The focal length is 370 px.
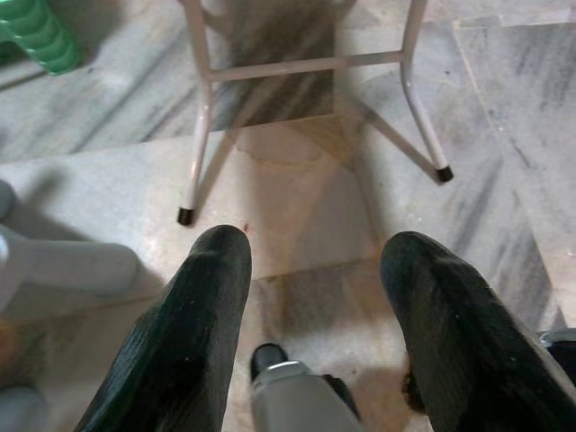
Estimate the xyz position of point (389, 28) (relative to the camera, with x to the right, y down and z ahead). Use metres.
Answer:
(0.224, -0.419, 0.822)

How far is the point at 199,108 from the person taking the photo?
0.615 m

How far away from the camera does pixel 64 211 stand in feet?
2.171

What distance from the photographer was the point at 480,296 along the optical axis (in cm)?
6.7

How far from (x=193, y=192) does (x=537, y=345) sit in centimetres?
63.6

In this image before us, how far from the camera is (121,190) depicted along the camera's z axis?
0.685 m

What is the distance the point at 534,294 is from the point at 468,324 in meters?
0.796

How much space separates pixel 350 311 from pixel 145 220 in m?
0.415

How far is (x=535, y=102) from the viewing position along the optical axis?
801 millimetres

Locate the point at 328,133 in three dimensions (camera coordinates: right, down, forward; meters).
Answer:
(0.078, -0.162, 0.740)

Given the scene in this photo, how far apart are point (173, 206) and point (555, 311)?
76.5 cm

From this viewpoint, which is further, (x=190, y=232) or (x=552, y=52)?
(x=552, y=52)

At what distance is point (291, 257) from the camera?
0.679 meters

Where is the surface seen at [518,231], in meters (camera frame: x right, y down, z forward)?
(0.461, 0.037, 0.731)

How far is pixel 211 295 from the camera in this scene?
0.066 meters

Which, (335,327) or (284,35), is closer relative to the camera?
(335,327)

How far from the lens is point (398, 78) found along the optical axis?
0.785 meters

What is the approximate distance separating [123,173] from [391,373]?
0.619 metres

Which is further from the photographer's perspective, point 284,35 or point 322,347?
point 284,35

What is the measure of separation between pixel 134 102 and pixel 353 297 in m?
0.575

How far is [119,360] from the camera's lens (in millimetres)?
58
